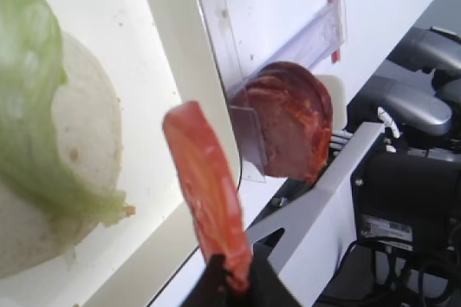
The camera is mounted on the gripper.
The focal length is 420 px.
(1) If x increases rightward in the image, is the image x of the lettuce leaf at 18,104 minus the image x of the tomato slice at 210,195 positive or negative?
Solution: Negative.
(2) A caption banner slides in from one edge of the photo. From which edge, bottom or top, must it come to cover the lettuce leaf at 18,104 before the tomato slice at 210,195?
Solution: Top.
(3) Tap the tomato slice at 210,195 on its side farthest from the lettuce leaf at 18,104. Does it scoot right or left as the camera sees it?
Solution: Left.
